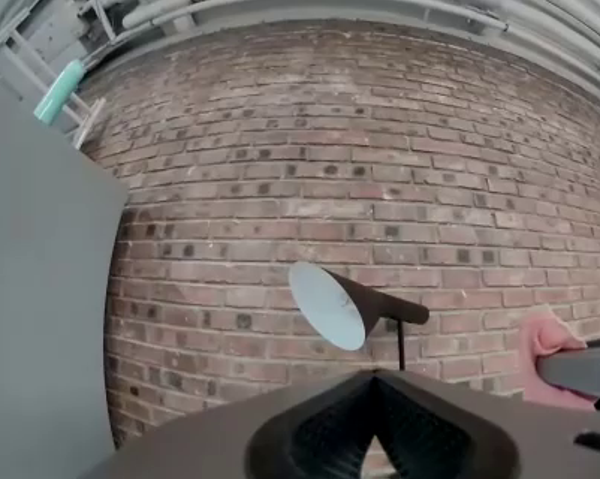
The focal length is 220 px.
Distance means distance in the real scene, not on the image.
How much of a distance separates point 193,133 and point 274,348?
0.734 m

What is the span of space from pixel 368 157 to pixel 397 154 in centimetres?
8.7

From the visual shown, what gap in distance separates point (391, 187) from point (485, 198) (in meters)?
0.298

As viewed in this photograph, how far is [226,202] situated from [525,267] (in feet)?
2.903

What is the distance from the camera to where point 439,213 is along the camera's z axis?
1.737ft

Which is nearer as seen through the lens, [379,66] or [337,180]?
[337,180]

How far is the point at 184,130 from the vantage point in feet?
2.572

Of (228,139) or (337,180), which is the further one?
(228,139)

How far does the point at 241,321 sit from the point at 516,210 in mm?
855

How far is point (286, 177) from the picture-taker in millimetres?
642

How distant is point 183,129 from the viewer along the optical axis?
0.789 meters

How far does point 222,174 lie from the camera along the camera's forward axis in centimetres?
68.7

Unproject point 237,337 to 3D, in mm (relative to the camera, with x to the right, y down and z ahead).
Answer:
(-162, 234, 539)

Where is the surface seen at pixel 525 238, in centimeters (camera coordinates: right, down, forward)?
(65.6, -1.8, 45.1)

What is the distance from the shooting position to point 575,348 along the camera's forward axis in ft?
0.252

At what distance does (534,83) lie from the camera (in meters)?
0.635

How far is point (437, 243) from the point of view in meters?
0.507

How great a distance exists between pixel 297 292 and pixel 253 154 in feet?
1.599

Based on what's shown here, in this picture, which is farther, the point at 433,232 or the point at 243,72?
the point at 243,72

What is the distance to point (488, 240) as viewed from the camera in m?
0.478

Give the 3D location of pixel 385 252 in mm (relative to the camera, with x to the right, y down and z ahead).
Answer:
(208, 30, 528)
